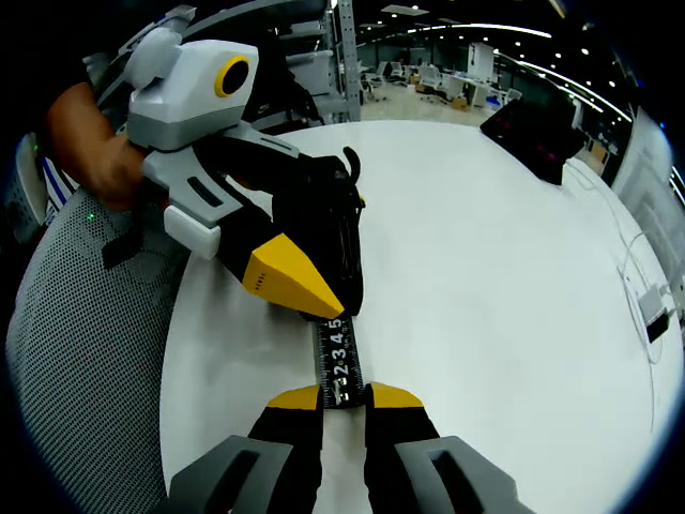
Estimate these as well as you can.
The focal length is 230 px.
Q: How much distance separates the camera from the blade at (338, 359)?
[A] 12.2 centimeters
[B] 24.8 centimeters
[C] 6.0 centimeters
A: A
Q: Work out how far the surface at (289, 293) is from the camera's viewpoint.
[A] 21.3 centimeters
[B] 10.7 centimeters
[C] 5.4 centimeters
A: B
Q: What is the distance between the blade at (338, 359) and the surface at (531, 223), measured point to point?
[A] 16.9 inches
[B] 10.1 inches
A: B
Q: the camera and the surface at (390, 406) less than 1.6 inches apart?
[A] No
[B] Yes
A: A
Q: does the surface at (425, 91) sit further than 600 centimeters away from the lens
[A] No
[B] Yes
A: A
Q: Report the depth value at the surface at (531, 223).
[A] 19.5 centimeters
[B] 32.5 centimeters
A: A
